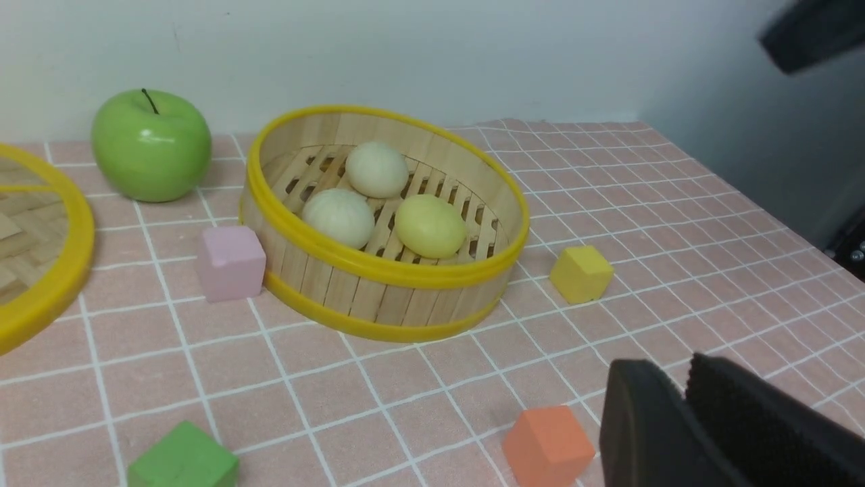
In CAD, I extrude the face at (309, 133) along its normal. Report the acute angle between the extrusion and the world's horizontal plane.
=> 0 degrees
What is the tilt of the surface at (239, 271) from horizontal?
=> 87 degrees
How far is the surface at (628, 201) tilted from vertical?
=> 90 degrees
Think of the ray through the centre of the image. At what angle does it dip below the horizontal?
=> 35 degrees
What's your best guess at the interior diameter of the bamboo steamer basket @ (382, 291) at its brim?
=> 214 millimeters
